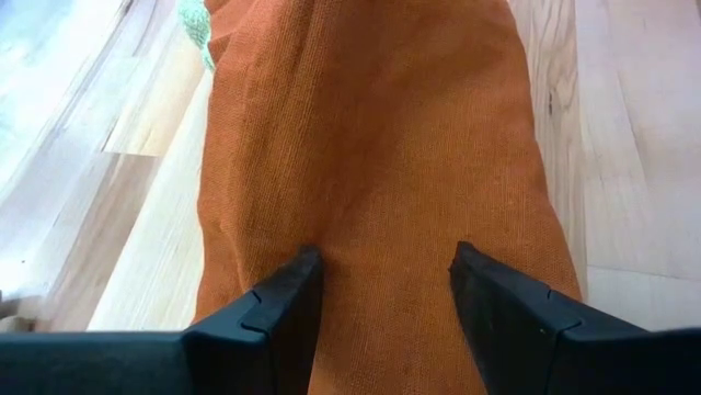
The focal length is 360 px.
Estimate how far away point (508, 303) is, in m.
0.073
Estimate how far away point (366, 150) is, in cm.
12.0
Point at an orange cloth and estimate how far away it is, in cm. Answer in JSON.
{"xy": [374, 162], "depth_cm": 12.1}
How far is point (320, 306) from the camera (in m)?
0.095
